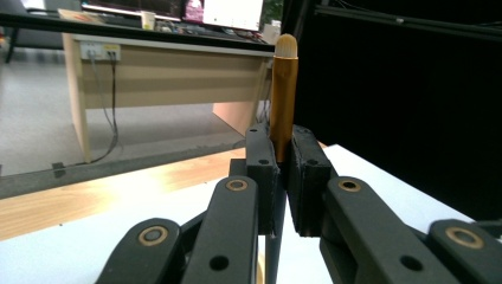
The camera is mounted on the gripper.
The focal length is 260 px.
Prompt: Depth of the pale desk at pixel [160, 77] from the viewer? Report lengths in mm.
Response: 1504 millimeters.

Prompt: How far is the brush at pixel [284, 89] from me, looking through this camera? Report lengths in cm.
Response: 9 centimeters.

